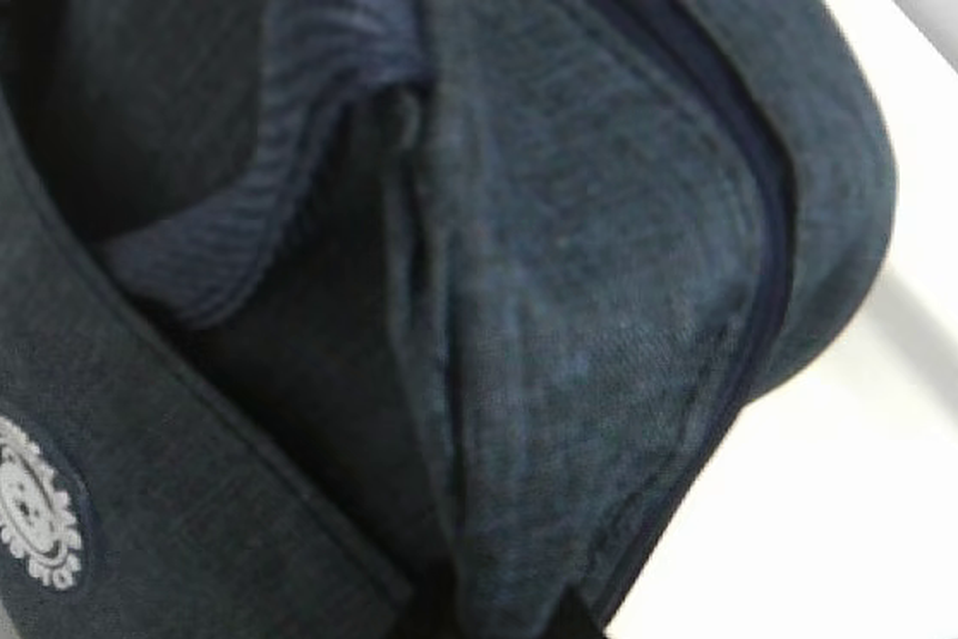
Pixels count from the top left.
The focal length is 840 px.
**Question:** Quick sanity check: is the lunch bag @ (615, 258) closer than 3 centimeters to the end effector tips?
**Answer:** no

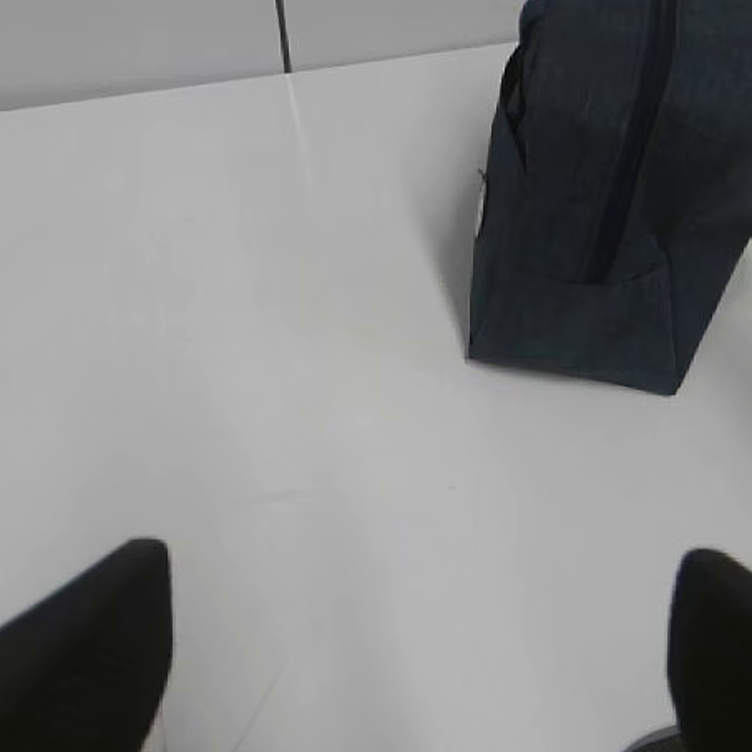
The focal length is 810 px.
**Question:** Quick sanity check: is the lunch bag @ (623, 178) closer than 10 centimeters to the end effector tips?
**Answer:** no

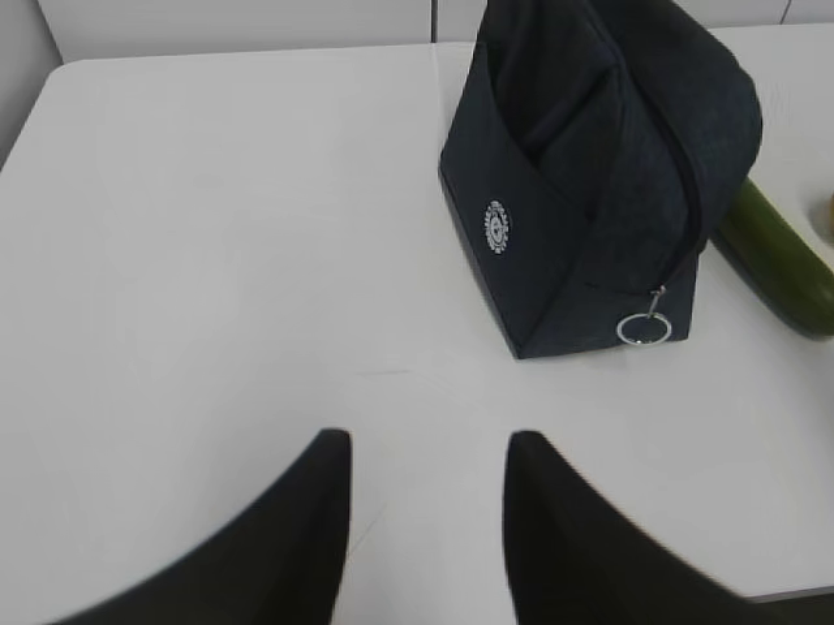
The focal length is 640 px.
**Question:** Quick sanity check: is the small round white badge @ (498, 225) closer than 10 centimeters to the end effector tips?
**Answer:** no

